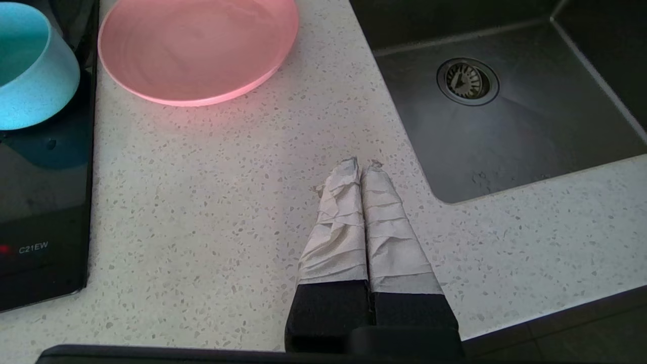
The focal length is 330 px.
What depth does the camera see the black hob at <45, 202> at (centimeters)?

27.9 centimeters

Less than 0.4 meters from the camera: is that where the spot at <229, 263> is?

yes

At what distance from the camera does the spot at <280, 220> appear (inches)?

10.8 inches

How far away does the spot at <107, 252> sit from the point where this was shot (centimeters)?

26.2 centimeters

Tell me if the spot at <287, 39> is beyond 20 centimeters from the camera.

yes

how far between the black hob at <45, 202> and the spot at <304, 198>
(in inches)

8.8 inches

